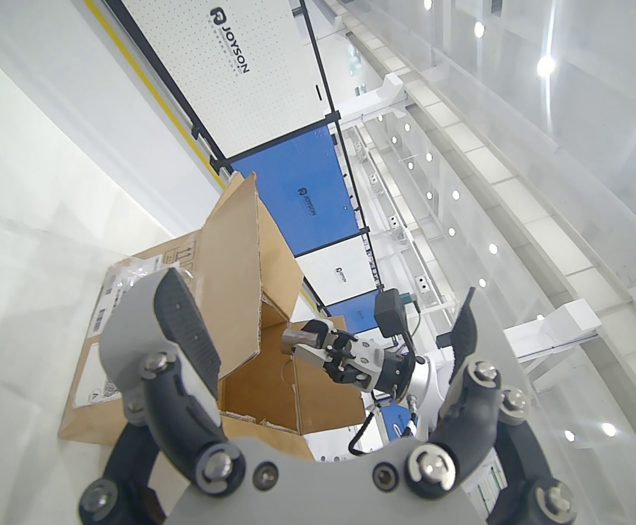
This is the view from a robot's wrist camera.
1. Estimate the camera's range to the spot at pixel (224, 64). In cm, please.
199.1 centimetres
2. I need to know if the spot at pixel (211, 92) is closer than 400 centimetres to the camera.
yes
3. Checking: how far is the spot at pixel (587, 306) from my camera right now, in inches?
181.2 inches
